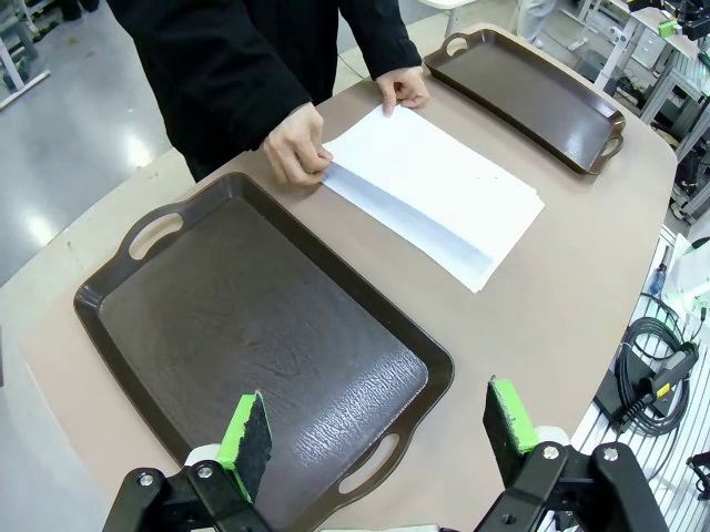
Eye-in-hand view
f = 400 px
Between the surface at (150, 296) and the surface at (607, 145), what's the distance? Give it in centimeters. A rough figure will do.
83 cm
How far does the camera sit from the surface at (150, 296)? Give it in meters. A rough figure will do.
0.45 m
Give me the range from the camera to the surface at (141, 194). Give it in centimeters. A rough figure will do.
160 cm
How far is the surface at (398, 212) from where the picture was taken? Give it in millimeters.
541 mm
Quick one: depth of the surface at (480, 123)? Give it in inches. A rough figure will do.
25 in
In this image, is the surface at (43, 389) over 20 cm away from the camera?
Yes
